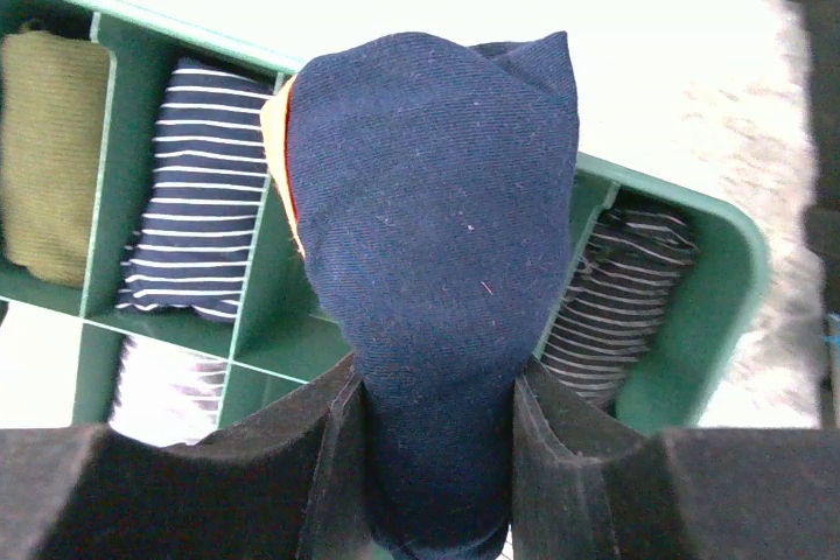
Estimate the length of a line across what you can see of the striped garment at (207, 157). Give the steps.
True size ≈ 9.7 cm
Endpoints: (175, 307), (226, 73)
Apparent size = √((226 − 175)² + (307 − 73)²) = 239 px
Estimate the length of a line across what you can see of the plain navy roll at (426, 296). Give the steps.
True size ≈ 4.7 cm
Endpoints: (319, 296), (557, 296)
Apparent size = 557 − 319 = 238 px
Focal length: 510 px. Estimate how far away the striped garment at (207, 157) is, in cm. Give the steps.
Distance = focal length × true size / apparent size = 510 × 9.7 / 239 = 20.7 cm
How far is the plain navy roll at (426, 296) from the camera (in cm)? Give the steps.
Distance = focal length × true size / apparent size = 510 × 4.7 / 238 = 10.1 cm
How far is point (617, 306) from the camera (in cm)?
21.5
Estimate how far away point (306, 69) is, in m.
0.10
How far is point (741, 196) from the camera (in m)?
0.26
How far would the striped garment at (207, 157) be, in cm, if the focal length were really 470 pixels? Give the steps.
Distance = focal length × true size / apparent size = 470 × 9.7 / 239 = 19.1 cm
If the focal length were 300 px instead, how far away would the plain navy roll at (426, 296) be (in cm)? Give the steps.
Distance = focal length × true size / apparent size = 300 × 4.7 / 238 = 5.9 cm
